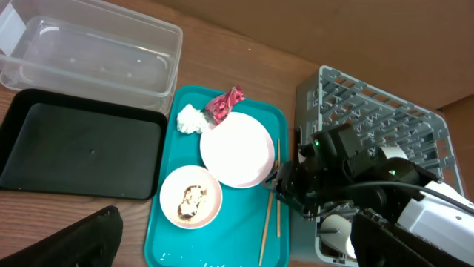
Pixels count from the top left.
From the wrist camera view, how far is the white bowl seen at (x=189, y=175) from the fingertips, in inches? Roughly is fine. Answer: Approx. 16 in.
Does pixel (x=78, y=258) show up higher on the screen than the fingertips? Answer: No.
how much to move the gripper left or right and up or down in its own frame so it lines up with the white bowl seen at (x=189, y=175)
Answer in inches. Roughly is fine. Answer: 4 in to the left, 9 in down.
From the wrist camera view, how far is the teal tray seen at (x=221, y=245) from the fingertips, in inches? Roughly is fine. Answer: Approx. 17 in.
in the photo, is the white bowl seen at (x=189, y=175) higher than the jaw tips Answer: Yes.
